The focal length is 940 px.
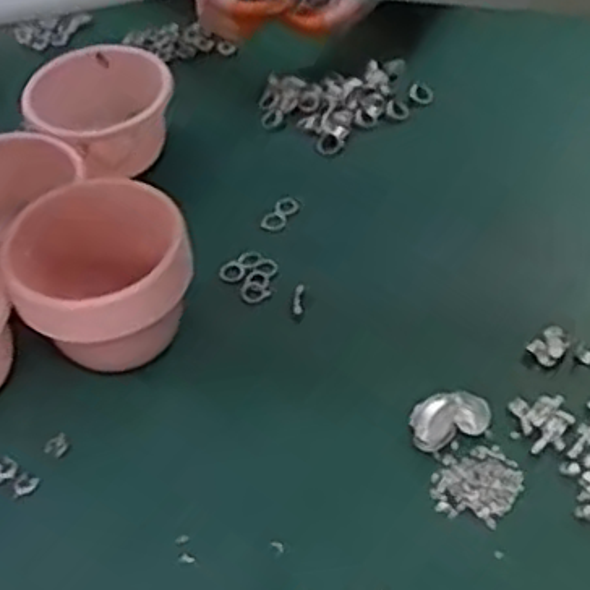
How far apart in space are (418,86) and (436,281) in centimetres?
28.3

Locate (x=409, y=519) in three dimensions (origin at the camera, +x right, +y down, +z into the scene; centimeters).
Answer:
(8.9, 17.5, 72.0)

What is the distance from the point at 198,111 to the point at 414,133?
0.243 m

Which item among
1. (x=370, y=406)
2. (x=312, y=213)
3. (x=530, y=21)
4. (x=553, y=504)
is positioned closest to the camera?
(x=553, y=504)

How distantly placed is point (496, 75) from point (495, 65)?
1.2 centimetres

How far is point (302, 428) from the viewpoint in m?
0.789

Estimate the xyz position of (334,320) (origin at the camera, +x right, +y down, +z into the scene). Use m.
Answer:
(0.037, 0.023, 0.864)

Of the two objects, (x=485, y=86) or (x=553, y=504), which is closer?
(x=553, y=504)

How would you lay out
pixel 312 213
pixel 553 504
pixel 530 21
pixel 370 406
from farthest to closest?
pixel 530 21 > pixel 312 213 > pixel 370 406 > pixel 553 504

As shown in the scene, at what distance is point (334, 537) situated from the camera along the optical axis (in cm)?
71.6

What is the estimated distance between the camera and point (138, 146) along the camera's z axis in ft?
3.245

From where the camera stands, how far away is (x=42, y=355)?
2.759 feet

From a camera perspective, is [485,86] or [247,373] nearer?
[247,373]

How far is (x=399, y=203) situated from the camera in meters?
0.976

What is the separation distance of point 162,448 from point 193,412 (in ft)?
0.148

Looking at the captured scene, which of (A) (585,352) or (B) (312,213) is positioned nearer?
(A) (585,352)

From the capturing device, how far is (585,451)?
2.435 ft

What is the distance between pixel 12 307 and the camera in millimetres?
788

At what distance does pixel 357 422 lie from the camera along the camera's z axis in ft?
2.582

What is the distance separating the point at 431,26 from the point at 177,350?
51.5 cm

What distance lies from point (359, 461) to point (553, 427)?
162 mm

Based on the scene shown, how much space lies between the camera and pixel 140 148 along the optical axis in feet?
3.253

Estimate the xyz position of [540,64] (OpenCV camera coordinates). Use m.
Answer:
(0.273, -0.255, 1.058)
